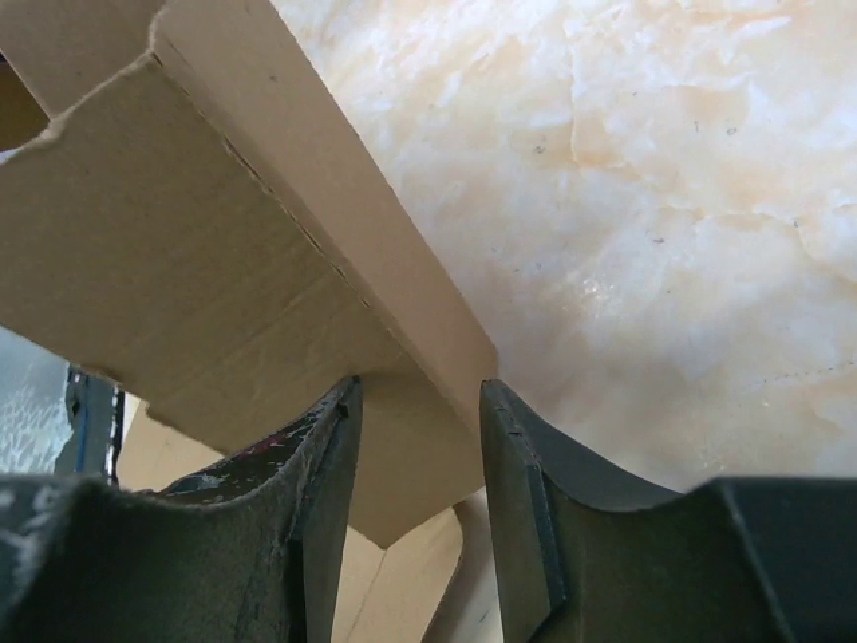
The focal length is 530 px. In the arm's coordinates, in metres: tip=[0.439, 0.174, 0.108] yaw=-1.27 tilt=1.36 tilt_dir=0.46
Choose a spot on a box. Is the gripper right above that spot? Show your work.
Box: pixel (212, 248)
Where the gripper would land: (440, 406)
Error right in the image ≈ -0.011 m
Error up in the image ≈ 0.021 m
Image right, in the arm's axes = (cos(yaw), sin(yaw)) = (cos(-1.27), sin(-1.27)) = (0.296, -0.955)
Image up, in the arm's axes = (-sin(yaw), cos(yaw)) = (0.955, 0.296)
Move = error right × image right + error up × image up = -0.011 × (0.296, -0.955) + 0.021 × (0.955, 0.296) = (0.017, 0.017) m
Goal = tip + move = (0.439, 0.174) + (0.017, 0.017) = (0.456, 0.191) m
Length of the move = √(0.017² + 0.017²) = 0.024 m
Lined up (within 0.02 m)? 0.024 ≥ 0.02, so no
